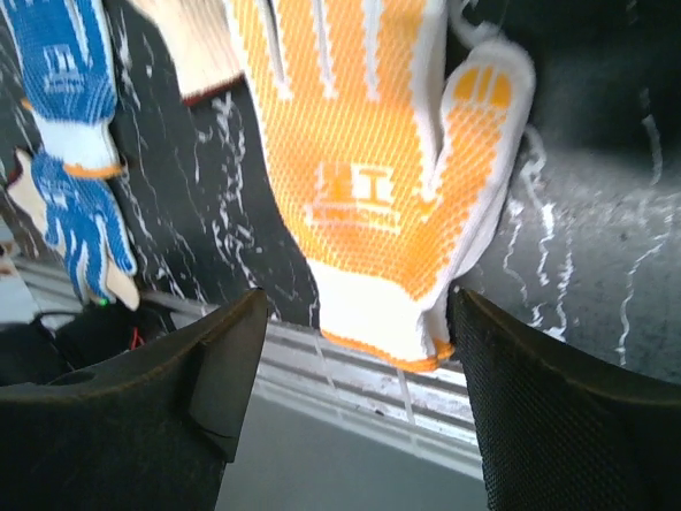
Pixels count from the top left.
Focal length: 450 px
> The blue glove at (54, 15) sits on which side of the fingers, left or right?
left
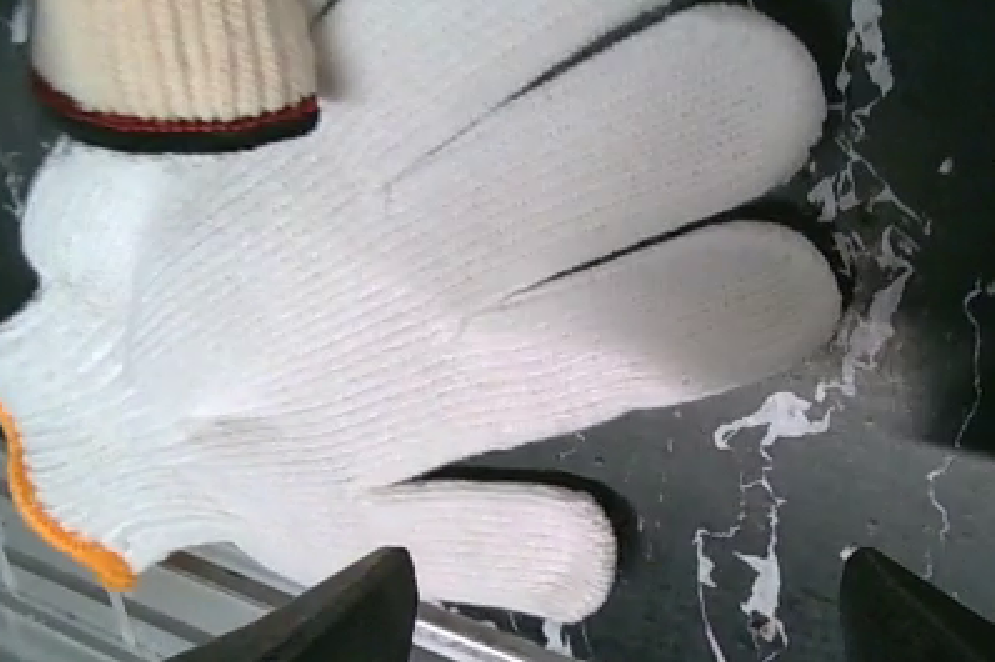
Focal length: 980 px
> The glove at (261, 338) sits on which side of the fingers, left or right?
left
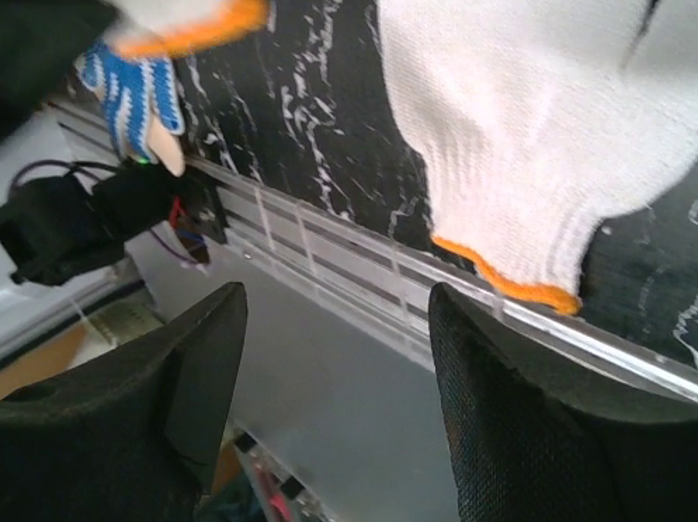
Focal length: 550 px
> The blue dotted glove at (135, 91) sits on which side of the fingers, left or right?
left
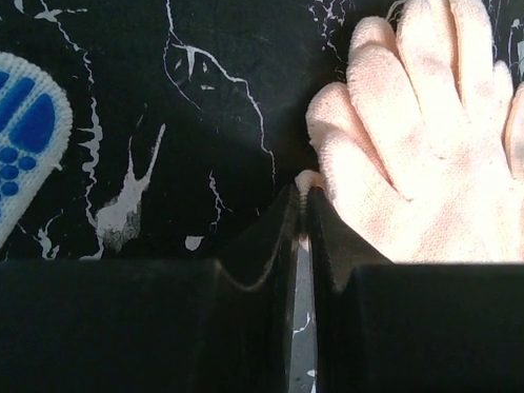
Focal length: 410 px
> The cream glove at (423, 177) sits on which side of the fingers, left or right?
right
